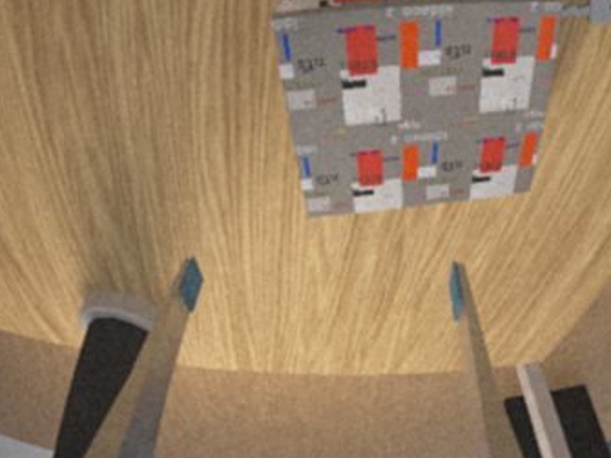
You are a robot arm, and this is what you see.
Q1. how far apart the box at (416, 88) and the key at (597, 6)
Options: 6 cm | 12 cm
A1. 12 cm

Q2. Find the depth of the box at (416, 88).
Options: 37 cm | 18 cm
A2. 18 cm

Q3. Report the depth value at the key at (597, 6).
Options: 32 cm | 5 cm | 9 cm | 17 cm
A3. 17 cm

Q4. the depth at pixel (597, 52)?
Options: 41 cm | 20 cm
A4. 20 cm

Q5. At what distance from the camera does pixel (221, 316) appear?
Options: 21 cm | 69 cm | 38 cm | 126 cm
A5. 38 cm

